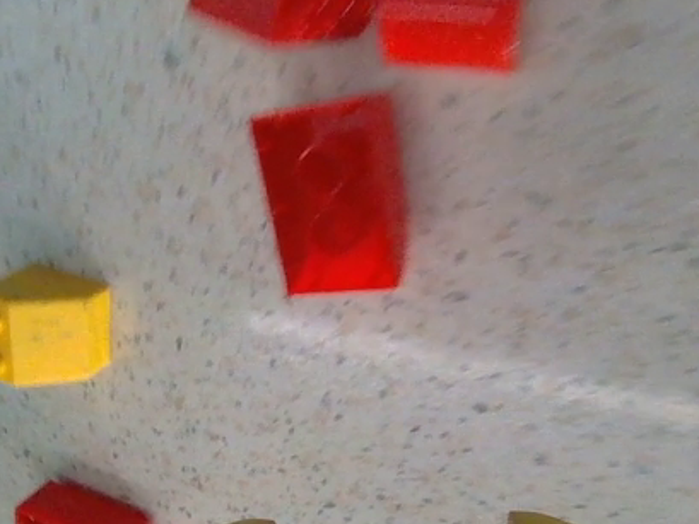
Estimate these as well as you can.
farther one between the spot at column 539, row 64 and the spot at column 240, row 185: the spot at column 240, row 185
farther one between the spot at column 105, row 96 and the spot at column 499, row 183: the spot at column 105, row 96
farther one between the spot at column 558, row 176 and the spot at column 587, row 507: the spot at column 587, row 507
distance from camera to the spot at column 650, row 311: 0.173 m
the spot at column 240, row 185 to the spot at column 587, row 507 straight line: 0.144 m
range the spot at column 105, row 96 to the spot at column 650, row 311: 0.170 m
